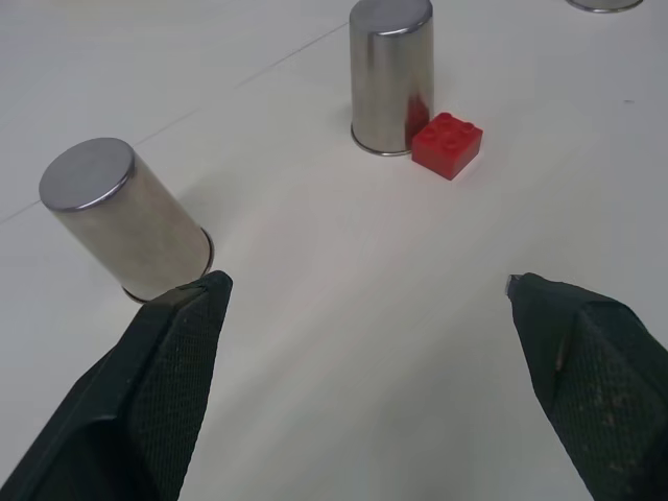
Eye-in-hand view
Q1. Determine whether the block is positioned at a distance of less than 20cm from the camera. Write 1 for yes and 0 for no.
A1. 0

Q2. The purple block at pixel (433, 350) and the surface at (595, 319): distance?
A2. No purple block in view, so I can't say.

